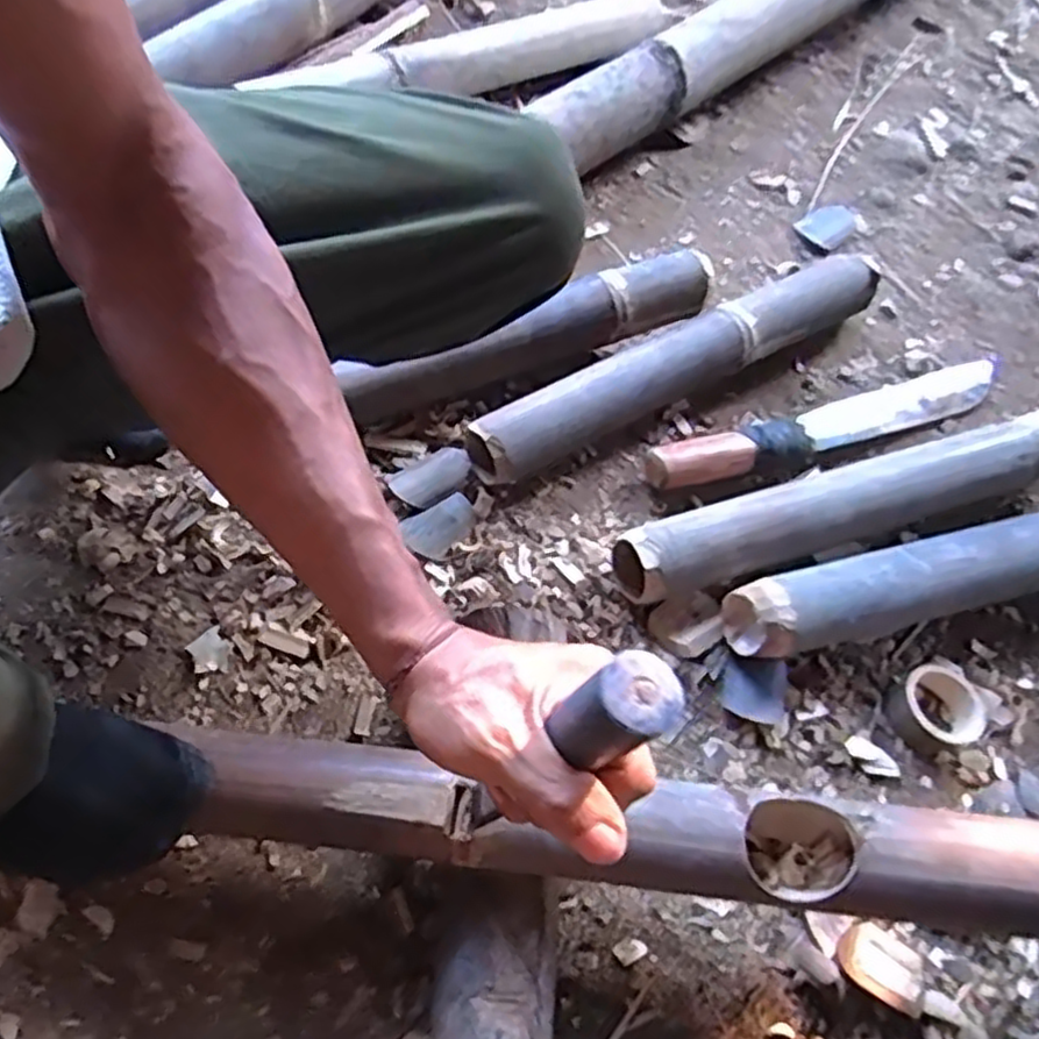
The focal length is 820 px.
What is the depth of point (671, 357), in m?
0.648
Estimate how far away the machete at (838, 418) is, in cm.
67.7
